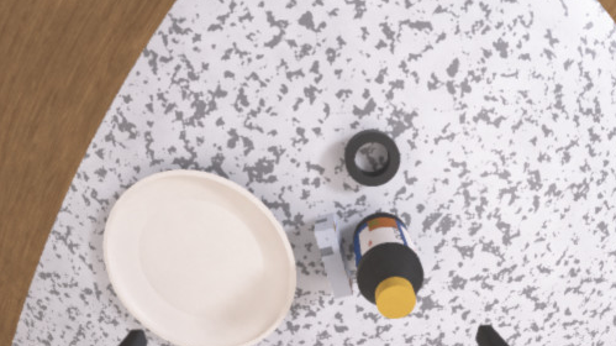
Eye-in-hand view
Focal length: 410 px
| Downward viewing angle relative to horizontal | 75 deg |
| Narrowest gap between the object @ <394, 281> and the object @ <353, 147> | 3.2cm |
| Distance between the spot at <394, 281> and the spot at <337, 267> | 8.7cm |
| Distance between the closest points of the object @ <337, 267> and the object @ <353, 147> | 4.2cm |
